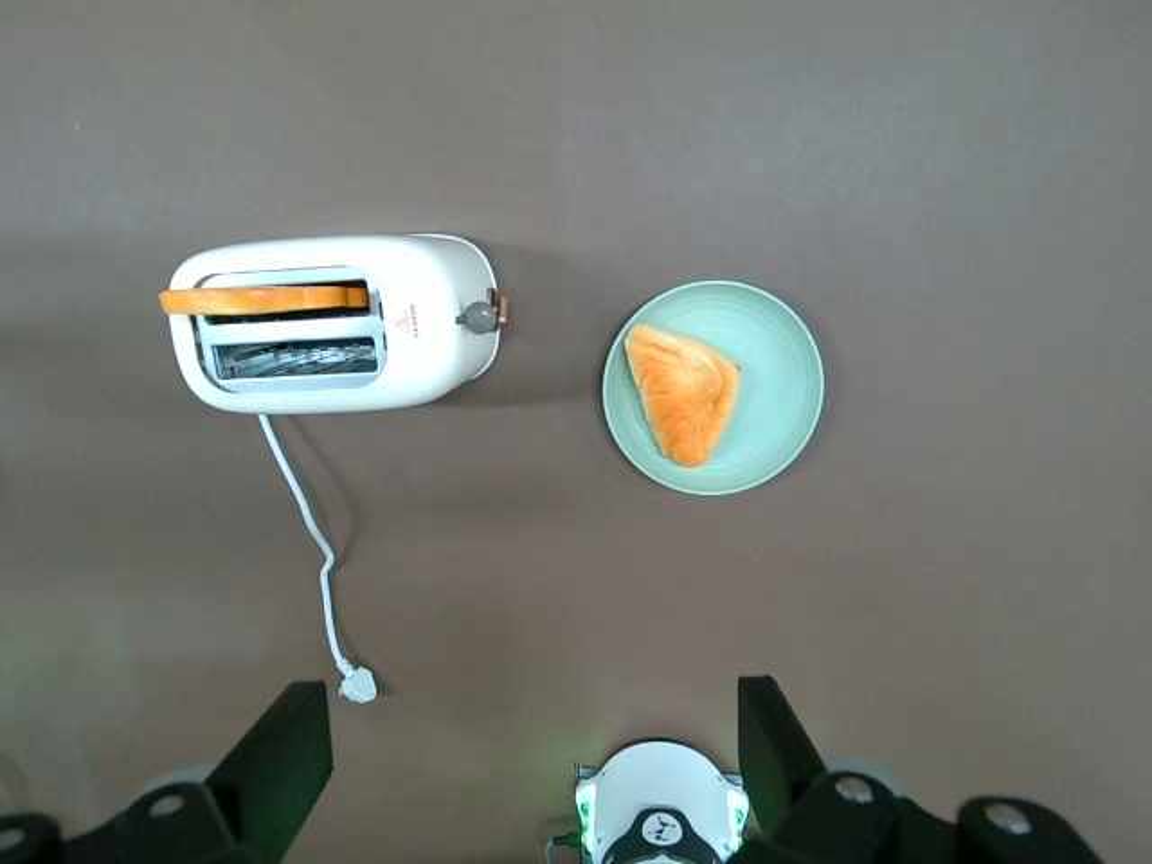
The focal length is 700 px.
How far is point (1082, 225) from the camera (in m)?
0.592
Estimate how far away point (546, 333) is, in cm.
65.8
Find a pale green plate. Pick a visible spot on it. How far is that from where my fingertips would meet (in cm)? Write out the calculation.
Where the fingertips would meet: pixel (539, 672), depth ≈ 15.5 cm
Pale green plate: pixel (738, 319), depth ≈ 63.1 cm
Ahead = object depth - fingertip depth = 63.1 - 15.5 = 47.6 cm
Right of the fingertips ≈ 15.1 cm
Down from the fingertips ≈ -15.7 cm
Straight-line distance = sqrt(ahead^2 + right^2 + down^2) = sqrt(47.6^2 + 15.1^2 + (-15.7)^2) = 52.3 cm
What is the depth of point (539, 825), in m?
0.796
